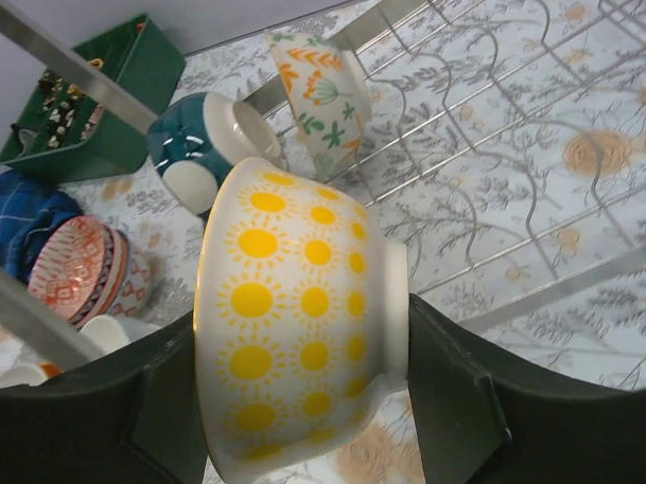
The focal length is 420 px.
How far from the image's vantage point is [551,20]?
0.35m

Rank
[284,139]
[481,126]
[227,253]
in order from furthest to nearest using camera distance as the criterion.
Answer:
[284,139], [481,126], [227,253]

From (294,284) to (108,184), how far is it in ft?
2.03

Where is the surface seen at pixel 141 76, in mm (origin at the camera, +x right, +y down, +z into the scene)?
(-256, -233, 584)

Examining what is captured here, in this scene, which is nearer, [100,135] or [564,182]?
[564,182]

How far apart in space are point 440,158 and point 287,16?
0.36 metres

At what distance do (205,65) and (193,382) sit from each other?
62.3cm

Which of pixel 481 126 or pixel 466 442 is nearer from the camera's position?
pixel 466 442

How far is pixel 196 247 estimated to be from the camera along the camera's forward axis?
0.47 meters

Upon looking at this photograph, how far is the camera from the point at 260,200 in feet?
0.41

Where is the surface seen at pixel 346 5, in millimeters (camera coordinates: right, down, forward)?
(29, -293, 518)

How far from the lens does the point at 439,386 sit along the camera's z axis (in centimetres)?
10.1

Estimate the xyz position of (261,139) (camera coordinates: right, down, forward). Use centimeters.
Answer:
(-4.8, -8.0, 32.6)

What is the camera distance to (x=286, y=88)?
0.872 feet

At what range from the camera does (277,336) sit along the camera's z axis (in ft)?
0.35

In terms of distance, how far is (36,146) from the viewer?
672 millimetres

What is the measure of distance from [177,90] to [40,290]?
1.173 ft

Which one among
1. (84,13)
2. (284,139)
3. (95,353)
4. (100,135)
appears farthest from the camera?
(84,13)

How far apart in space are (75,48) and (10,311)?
707mm

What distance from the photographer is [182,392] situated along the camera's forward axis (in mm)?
95

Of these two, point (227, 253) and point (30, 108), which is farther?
point (30, 108)

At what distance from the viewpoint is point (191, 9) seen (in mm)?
602

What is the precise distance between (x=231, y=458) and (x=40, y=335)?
0.444ft
